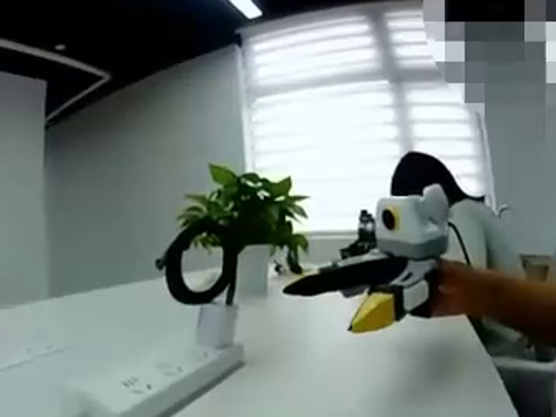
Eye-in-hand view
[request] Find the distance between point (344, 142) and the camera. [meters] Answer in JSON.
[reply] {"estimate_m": 2.43}
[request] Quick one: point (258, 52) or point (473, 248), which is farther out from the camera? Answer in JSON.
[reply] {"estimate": "point (258, 52)"}
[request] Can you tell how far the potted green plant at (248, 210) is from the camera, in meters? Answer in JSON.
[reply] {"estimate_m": 0.95}
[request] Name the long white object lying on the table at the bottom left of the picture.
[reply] It is a white power strip.
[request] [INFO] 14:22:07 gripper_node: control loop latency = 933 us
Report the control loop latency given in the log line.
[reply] 933 us
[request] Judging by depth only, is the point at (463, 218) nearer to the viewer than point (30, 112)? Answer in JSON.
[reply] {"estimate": true}
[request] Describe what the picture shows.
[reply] An arm with a gripper device bearing yellow and black fingers reaches over a white table that holds a potted plant, a power strip and a plugged-in charger with a coiled black cable, in a room with a bright window.
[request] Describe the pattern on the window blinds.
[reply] Horizontal stripes
